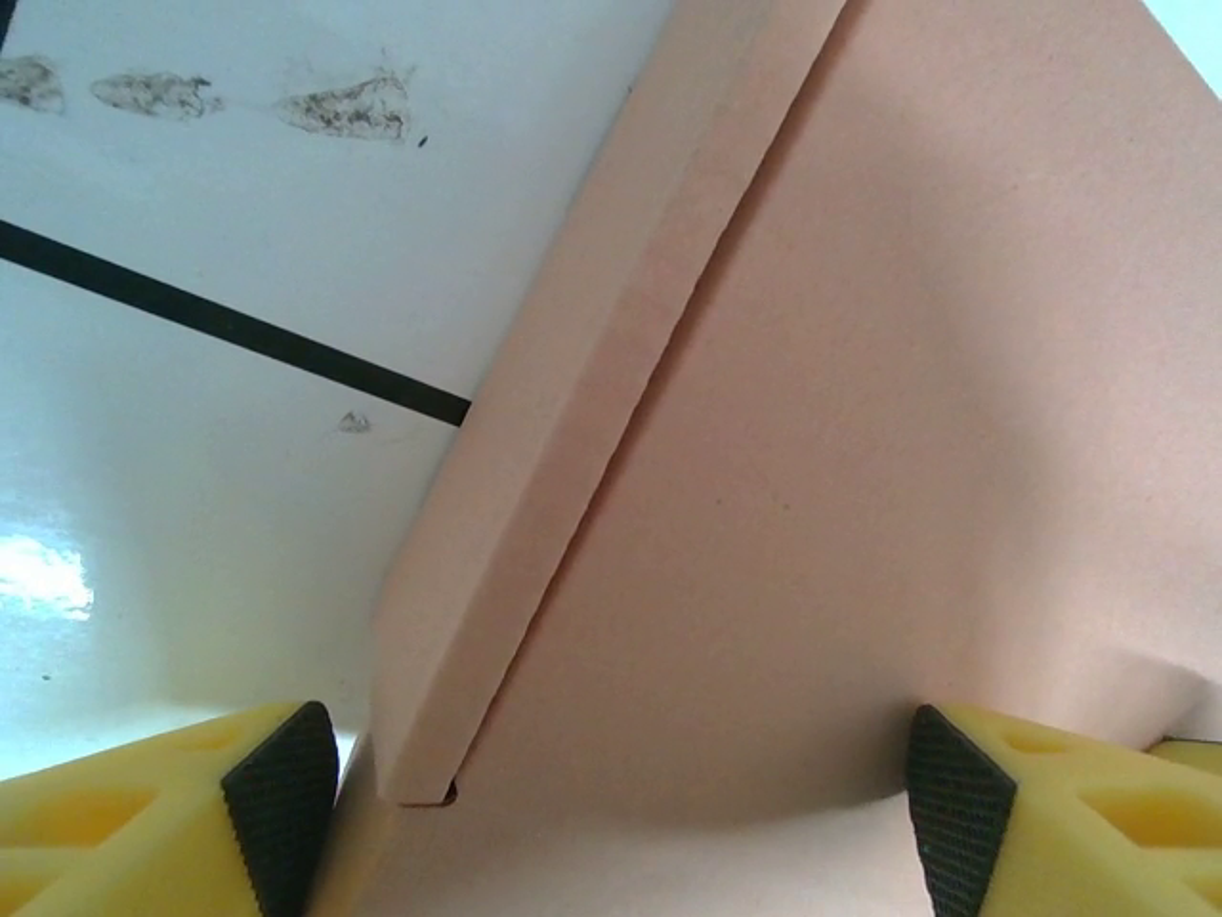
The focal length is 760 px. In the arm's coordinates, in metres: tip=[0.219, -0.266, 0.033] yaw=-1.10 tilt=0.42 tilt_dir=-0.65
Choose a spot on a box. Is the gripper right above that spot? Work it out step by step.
Box: at (858, 478)
Where the gripper would land: (618, 737)
Offset right in the image ≈ 0.028 m
Offset up in the image ≈ 0.032 m
Image right, in the arm's axes = (cos(yaw), sin(yaw)) = (cos(-1.10), sin(-1.10)) = (0.454, -0.891)
Image up, in the arm's axes = (-sin(yaw), cos(yaw)) = (0.891, 0.454)
Move = offset right × image right + offset up × image up = 0.028 × (0.454, -0.891) + 0.032 × (0.891, 0.454) = (0.041, -0.010) m
New position = tip + move = (0.219, -0.266) + (0.041, -0.010) = (0.260, -0.276) m
Distance to move = √(0.041² + (-0.010)²) = 0.042 m
Lined up (within 0.02 m)? 0.042 ≥ 0.02, so no
